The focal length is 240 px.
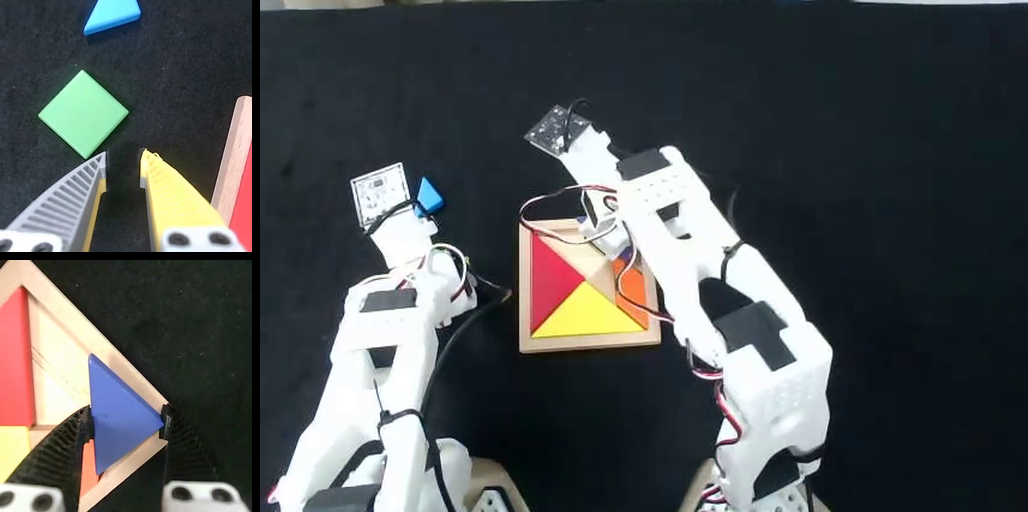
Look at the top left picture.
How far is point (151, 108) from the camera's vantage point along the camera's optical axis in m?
0.145

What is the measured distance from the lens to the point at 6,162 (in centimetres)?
13.3

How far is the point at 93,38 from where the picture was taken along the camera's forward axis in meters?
0.142

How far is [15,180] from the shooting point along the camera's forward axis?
0.436 feet

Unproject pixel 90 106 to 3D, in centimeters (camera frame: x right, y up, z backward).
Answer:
(-1.9, 1.0, -13.1)

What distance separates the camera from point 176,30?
0.149 meters

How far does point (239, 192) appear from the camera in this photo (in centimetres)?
14.4

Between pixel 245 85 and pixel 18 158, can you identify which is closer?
pixel 18 158

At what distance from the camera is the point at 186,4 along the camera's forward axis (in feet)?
0.495

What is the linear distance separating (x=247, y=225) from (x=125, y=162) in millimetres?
79

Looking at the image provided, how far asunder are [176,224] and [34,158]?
0.284 ft

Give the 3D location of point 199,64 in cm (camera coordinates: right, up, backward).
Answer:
(4.5, 3.7, -15.0)

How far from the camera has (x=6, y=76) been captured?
13.4 centimetres

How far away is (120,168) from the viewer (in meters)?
0.141

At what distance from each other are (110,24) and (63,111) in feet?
0.184

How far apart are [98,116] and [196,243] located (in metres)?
0.079

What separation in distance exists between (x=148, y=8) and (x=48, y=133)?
9.5cm

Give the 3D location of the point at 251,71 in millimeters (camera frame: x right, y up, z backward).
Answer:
(79, 34, -155)

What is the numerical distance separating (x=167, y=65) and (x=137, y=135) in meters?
0.046
